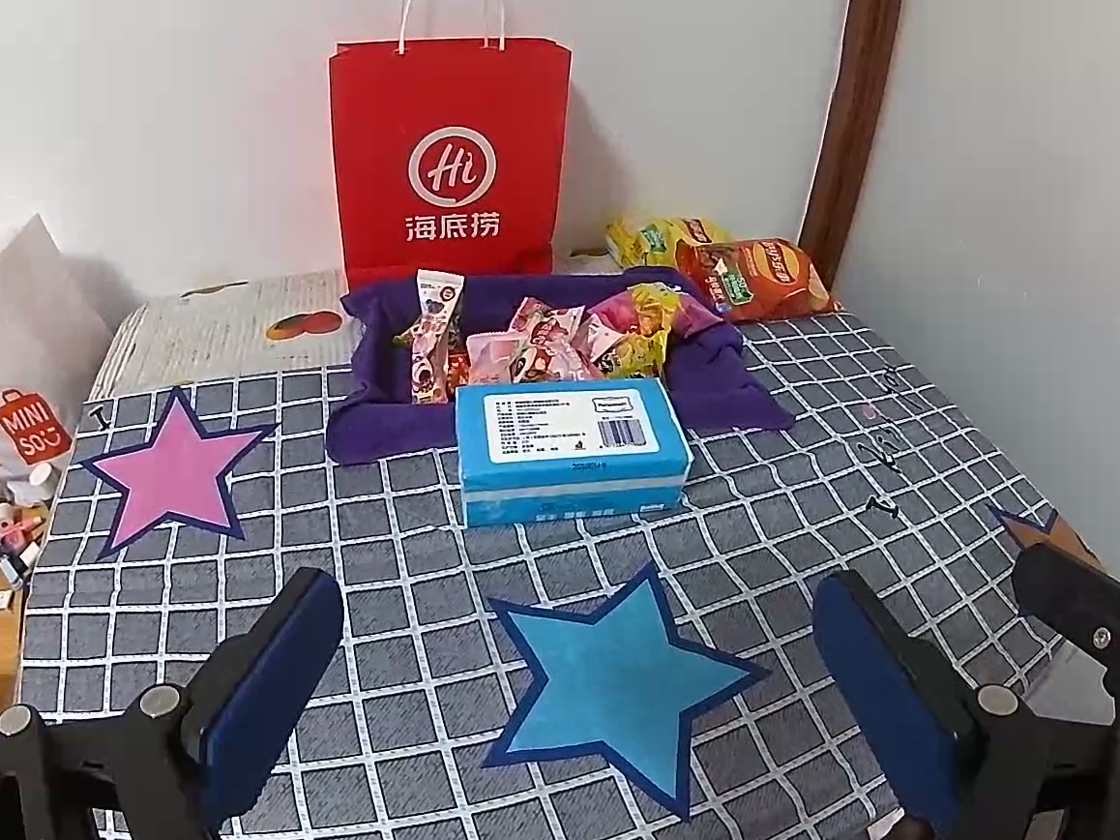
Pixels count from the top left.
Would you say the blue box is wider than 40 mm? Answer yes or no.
Yes
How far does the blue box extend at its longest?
The real-world length of the blue box comes to approximately 155 mm.
